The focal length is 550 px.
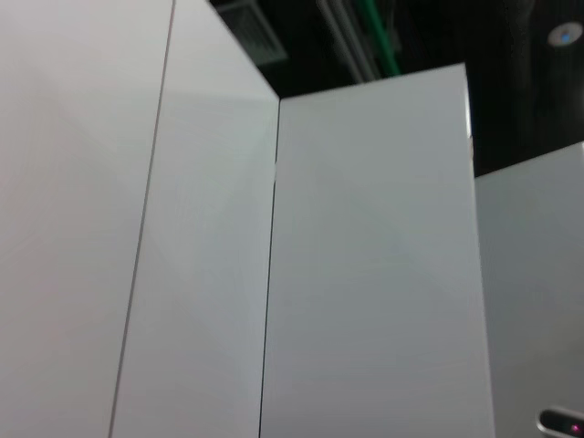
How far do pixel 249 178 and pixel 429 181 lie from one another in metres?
0.326

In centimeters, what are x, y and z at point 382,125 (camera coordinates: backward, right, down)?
(-108.2, 18.8, -18.7)

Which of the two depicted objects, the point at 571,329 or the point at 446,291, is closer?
the point at 446,291

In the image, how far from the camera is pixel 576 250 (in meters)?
1.359

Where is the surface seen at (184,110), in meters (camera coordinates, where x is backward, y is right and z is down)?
(-0.827, -0.150, -0.165)

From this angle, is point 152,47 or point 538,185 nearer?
point 152,47

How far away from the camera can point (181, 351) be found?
76.1 cm

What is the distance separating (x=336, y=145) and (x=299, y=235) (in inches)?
7.80

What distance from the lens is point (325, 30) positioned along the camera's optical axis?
267.2cm

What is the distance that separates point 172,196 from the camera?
0.775m

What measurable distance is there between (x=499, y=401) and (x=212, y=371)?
2.950ft

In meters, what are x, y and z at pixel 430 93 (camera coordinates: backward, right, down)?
(-1.075, 0.277, -0.247)

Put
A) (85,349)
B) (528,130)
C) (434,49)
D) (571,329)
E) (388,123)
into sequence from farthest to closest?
(528,130)
(434,49)
(571,329)
(388,123)
(85,349)

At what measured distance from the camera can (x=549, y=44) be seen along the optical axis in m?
3.297

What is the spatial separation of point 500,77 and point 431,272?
109.02 inches

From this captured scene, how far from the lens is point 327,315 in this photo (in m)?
0.981

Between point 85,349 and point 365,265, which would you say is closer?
point 85,349

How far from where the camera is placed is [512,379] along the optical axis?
4.594ft

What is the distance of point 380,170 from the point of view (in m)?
1.048

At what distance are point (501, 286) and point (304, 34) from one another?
1.692 meters

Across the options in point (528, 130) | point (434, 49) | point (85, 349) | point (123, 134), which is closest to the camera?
point (85, 349)

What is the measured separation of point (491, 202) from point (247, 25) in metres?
1.567

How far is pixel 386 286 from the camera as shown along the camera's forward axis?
3.171 feet
